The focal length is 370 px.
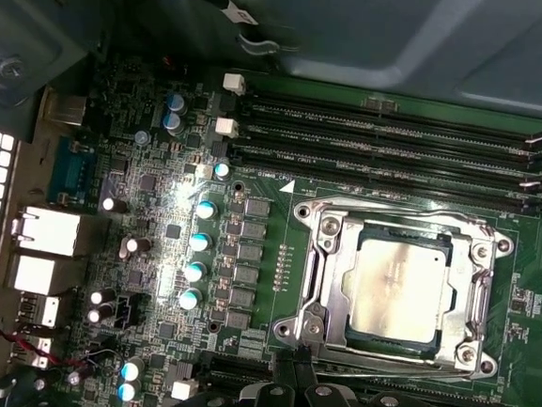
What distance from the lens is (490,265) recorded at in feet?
0.551

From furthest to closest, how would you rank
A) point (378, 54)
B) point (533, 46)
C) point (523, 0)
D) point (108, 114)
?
1. point (108, 114)
2. point (378, 54)
3. point (533, 46)
4. point (523, 0)

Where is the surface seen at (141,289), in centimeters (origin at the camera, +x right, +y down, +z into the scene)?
(-6.1, 4.1, 17.4)

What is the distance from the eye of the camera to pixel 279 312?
0.566 ft

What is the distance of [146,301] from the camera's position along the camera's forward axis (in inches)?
6.82

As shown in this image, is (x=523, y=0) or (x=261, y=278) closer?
(x=523, y=0)

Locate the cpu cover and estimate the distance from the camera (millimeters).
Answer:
[398, 218], 174 millimeters

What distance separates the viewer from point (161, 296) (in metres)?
0.173

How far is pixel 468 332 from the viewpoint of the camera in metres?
0.166

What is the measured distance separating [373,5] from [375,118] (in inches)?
2.28

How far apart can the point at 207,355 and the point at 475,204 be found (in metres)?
0.142

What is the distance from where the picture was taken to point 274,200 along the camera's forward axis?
0.176 metres

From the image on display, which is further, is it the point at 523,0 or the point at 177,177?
the point at 177,177

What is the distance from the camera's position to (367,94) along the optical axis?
0.586 feet

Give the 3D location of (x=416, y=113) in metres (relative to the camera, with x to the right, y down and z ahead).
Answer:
(0.069, -0.043, 0.177)

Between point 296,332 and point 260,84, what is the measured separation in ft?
0.382

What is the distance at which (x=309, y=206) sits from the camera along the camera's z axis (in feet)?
0.573

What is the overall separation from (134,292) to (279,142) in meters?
0.097
